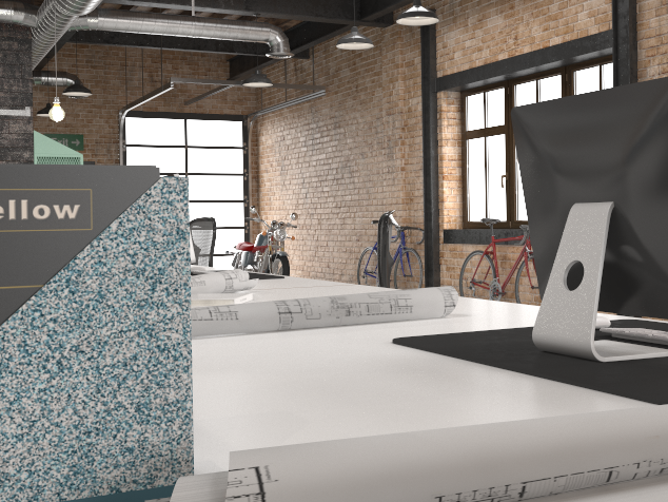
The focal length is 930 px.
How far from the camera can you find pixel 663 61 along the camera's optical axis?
775 cm

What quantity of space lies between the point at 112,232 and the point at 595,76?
8716 mm

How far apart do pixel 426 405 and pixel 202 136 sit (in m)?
15.5

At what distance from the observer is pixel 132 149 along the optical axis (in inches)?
628

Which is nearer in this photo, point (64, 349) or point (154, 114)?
point (64, 349)

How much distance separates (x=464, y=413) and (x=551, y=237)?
2.31 ft

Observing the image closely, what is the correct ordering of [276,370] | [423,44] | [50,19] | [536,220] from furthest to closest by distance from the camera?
[423,44], [50,19], [536,220], [276,370]

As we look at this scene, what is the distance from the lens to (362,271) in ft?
43.0

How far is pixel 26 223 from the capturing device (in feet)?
2.62

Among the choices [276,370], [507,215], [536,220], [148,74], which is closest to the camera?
[276,370]

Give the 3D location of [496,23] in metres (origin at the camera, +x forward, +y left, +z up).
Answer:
(9.96, -1.76, 2.46)

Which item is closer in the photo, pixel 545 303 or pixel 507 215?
pixel 545 303

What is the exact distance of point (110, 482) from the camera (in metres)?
0.83

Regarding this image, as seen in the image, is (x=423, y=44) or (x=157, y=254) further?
(x=423, y=44)

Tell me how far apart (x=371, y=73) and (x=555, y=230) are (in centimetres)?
1110

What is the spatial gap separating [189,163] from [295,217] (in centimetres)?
351

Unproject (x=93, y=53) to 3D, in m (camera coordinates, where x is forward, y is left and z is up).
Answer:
(15.65, 4.00, 3.29)

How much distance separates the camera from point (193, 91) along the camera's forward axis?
16364 mm

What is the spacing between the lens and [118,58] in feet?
51.9

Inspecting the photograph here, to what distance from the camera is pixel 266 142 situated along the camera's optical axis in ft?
53.8

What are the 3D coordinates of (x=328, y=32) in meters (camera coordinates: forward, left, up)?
(12.76, 0.08, 3.01)

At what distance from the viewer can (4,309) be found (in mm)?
794

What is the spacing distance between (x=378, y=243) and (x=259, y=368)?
351cm
